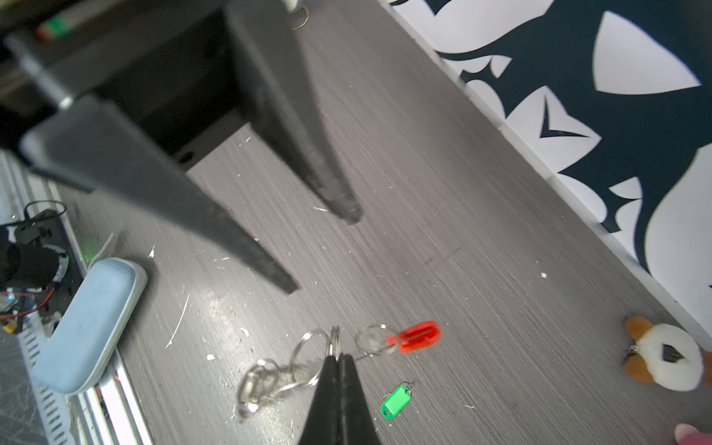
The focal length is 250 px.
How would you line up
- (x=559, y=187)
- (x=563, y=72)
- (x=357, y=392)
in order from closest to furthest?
(x=357, y=392)
(x=563, y=72)
(x=559, y=187)

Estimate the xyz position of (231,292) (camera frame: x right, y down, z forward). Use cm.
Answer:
(-17.3, 9.9, 39.8)

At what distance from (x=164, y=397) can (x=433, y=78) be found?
67.0cm

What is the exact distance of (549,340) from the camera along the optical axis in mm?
359

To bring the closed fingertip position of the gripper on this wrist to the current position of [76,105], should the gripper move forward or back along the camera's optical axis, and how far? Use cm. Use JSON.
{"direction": "back", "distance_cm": 2.9}

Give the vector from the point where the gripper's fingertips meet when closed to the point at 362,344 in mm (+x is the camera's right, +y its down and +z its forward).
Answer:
(34, 115, 275)

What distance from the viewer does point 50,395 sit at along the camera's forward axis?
1.234 ft

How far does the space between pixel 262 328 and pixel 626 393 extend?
51.7cm

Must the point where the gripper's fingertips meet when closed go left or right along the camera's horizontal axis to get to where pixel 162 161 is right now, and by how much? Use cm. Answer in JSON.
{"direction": "left", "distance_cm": 5.1}

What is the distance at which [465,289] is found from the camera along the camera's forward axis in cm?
38.0

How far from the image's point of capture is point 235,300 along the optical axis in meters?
0.395

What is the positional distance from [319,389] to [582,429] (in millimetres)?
470

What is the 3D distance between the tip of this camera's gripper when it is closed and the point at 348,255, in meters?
0.307

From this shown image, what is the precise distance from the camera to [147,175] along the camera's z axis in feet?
0.234

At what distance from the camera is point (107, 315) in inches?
14.24

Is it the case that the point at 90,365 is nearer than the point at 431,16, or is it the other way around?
the point at 90,365

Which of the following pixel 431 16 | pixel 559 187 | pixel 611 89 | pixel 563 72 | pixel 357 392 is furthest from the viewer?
pixel 431 16

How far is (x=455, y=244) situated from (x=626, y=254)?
10.72 inches

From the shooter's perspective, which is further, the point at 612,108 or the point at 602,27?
the point at 612,108

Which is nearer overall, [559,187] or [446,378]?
[446,378]

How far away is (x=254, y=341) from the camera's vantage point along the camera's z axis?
379 millimetres

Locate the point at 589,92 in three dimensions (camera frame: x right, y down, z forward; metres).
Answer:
(0.337, -0.168, 0.337)

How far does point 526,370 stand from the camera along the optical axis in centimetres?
35.2

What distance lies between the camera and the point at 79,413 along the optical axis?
0.368 meters

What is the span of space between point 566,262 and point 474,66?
0.349 meters

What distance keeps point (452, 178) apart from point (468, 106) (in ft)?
0.457

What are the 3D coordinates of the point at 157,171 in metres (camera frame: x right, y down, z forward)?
(-0.053, -0.015, 0.072)
